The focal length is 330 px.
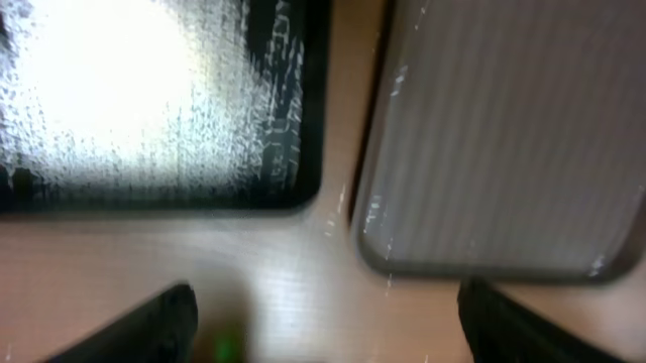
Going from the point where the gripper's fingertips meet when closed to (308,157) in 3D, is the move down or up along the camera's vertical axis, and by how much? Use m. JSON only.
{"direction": "up", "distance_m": 0.051}

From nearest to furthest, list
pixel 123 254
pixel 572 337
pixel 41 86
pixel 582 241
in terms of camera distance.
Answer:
pixel 572 337 → pixel 41 86 → pixel 123 254 → pixel 582 241

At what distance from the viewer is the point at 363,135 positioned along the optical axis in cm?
24.2

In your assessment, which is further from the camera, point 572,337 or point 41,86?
point 41,86

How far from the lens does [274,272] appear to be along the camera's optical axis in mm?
258

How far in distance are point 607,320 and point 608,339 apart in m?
0.027

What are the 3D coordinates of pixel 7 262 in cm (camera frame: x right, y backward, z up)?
(-21.3, -21.7, -5.4)

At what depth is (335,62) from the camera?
0.733 ft

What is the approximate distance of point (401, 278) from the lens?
0.890 ft

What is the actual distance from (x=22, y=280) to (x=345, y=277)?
230 mm

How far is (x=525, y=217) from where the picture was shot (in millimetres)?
289

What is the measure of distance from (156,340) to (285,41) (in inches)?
7.38

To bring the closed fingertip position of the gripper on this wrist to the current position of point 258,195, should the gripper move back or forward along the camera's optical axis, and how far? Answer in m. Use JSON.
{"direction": "forward", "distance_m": 0.139}

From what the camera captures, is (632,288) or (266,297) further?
(632,288)

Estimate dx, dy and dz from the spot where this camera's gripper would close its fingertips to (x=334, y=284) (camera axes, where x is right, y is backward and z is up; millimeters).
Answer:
(9, -176, -51)

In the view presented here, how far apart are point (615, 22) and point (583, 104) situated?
0.063 m

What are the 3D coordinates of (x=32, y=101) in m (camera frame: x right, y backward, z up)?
(-0.174, -0.193, 0.048)

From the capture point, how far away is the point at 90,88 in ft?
0.647

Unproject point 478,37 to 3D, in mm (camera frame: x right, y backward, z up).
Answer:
(112, -236, 105)

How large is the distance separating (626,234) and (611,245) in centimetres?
1.8

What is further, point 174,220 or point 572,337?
point 174,220

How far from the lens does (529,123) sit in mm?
264

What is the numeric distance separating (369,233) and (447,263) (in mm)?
81

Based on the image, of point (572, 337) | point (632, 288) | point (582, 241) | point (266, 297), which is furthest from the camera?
point (632, 288)

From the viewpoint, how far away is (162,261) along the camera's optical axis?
0.781 feet

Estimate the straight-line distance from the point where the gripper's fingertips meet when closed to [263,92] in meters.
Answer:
0.159

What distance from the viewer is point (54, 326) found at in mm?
235
